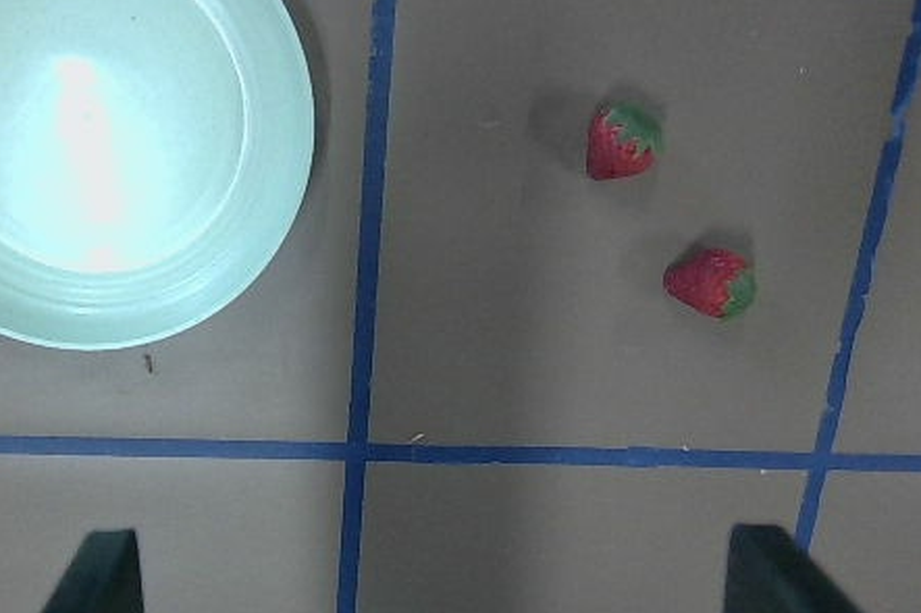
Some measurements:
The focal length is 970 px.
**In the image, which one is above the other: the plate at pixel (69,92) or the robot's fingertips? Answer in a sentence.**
The plate at pixel (69,92) appears above the robot's fingertips in the image.

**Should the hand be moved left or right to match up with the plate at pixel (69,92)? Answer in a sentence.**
From the hand's current position, the plate at pixel (69,92) is to the left.

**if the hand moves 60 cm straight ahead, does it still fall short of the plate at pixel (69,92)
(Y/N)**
N

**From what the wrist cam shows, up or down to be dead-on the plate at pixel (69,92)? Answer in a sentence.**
For pointing at the plate at pixel (69,92), the required shift in the wrist image is up.

